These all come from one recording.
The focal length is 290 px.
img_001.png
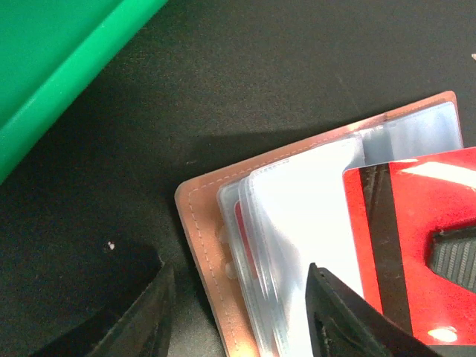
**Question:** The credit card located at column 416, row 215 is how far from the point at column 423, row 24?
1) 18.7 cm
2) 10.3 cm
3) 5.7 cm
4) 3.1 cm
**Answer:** 2

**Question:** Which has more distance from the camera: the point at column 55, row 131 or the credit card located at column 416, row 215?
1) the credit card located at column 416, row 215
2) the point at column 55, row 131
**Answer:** 1

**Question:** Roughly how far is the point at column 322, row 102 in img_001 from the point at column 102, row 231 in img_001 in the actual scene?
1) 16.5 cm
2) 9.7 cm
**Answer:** 2

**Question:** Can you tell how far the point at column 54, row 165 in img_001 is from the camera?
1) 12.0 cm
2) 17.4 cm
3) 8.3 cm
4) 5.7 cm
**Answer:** 3

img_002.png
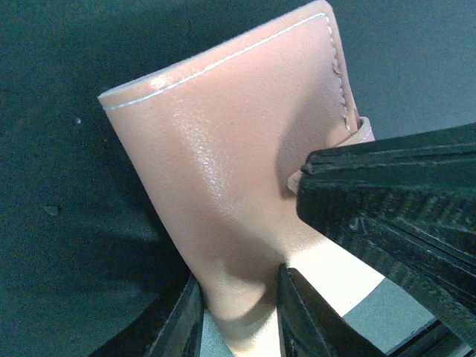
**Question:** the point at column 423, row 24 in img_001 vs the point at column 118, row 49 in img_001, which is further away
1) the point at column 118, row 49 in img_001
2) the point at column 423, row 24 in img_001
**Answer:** 2

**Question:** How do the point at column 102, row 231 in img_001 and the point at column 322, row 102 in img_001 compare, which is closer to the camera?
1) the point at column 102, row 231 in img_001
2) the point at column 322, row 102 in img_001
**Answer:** 1

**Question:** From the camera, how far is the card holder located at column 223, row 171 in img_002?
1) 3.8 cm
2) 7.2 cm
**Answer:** 2

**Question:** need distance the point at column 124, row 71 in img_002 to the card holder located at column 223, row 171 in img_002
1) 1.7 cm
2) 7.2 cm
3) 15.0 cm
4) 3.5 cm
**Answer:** 4

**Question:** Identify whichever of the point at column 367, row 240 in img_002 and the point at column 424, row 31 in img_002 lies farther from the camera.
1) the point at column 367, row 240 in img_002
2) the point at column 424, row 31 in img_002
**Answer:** 2

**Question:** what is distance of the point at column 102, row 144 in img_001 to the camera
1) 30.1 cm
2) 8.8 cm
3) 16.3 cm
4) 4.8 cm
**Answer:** 2

